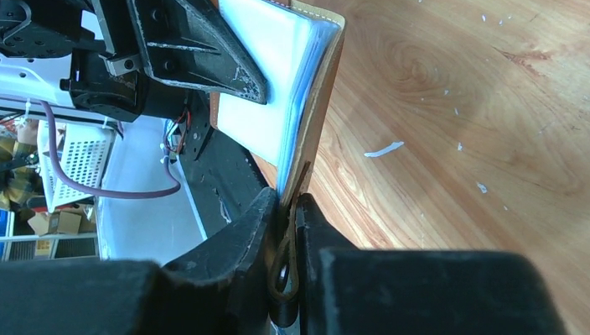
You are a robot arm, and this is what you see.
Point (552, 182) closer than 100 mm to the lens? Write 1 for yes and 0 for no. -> 0
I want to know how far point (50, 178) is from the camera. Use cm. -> 92.2 cm
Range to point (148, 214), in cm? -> 62.1 cm
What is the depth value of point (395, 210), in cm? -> 23.6 cm
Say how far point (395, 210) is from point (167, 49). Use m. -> 0.175 m
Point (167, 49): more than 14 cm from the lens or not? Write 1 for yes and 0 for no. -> 1
